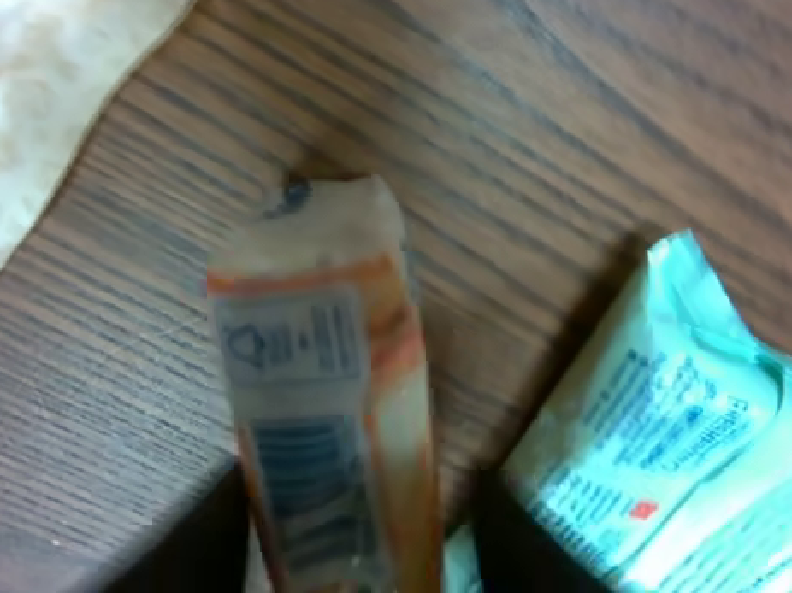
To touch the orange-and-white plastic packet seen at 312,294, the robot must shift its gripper 6 mm to the left, 42 mm up and 12 mm back.
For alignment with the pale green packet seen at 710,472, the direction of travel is right.
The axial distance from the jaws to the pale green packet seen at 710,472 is 9 mm.
